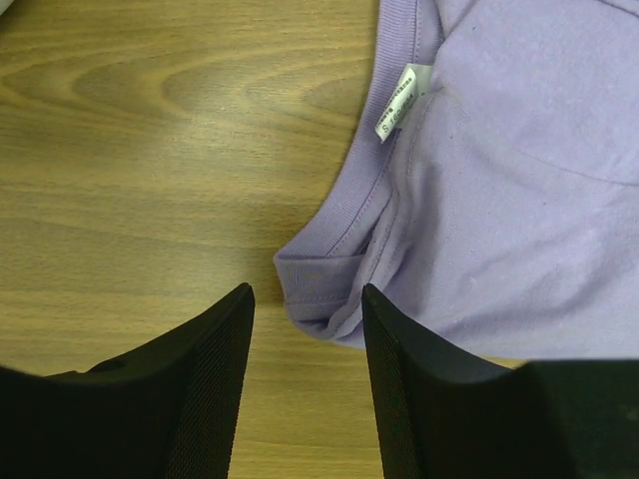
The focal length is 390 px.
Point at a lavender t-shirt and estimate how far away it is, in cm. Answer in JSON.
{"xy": [491, 217], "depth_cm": 16.3}
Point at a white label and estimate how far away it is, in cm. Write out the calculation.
Position in the image: (413, 85)
Endpoints: (388, 136), (423, 65)
Apparent size = sqrt((423 - 388)**2 + (136 - 65)**2) = 79 px
Actual size ~ 3.0 cm
Distance from the camera = focal length * actual size / apparent size = 390 * 3.0 / 79 = 14.8 cm
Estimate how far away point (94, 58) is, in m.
0.154
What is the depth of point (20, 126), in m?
0.160
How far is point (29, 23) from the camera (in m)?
0.150
